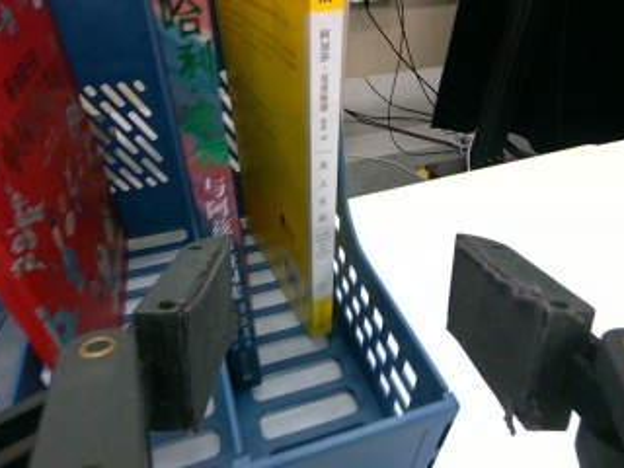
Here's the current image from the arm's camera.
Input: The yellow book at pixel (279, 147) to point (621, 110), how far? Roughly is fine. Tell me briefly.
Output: Around 51 inches, point to point.
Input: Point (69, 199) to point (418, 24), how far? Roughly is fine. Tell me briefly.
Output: Around 64 inches, point to point.
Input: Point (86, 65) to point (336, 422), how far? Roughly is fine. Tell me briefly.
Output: Around 11 inches, point to point.
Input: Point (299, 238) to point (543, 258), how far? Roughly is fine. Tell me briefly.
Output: Around 9 inches, point to point.
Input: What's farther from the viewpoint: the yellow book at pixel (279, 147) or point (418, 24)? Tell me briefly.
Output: Point (418, 24) is the more distant one.
